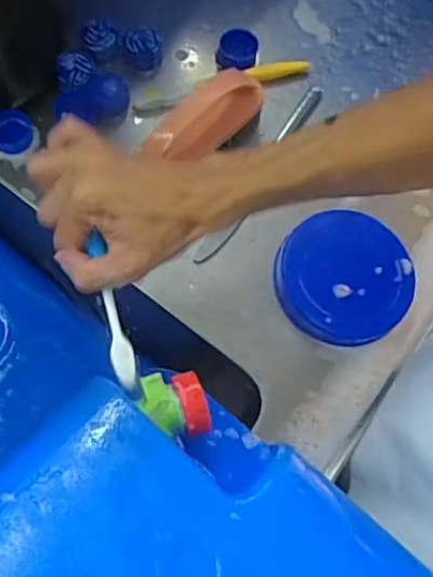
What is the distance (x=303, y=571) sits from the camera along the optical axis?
0.31 m

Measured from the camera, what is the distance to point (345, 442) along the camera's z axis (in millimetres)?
506

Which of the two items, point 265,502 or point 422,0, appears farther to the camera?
point 422,0

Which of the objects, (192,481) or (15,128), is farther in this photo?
(15,128)

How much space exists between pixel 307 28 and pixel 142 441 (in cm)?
48.9

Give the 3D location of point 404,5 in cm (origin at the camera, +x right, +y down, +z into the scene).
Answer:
(20.0, -30.3, 67.1)

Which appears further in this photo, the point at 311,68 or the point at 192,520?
the point at 311,68

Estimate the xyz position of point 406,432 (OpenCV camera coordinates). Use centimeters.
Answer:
(13.9, 10.7, 45.6)

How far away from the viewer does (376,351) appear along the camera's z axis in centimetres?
54.1

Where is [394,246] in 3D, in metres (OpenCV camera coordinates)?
(0.157, -0.037, 0.549)

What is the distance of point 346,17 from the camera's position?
0.65 m

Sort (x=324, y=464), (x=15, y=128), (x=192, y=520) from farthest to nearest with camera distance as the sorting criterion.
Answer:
(x=15, y=128), (x=324, y=464), (x=192, y=520)

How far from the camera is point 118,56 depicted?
1.917 ft

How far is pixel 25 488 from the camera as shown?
32.0 centimetres

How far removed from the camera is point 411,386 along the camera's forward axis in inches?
18.89

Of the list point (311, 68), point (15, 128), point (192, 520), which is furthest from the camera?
point (311, 68)

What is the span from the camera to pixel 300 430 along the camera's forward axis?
1.664ft

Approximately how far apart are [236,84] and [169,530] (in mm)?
386

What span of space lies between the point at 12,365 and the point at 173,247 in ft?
1.07

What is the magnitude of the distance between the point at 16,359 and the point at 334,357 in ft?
1.08

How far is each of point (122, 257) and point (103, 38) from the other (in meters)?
0.32

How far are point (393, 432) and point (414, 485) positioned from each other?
0.06m

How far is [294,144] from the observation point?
391 millimetres
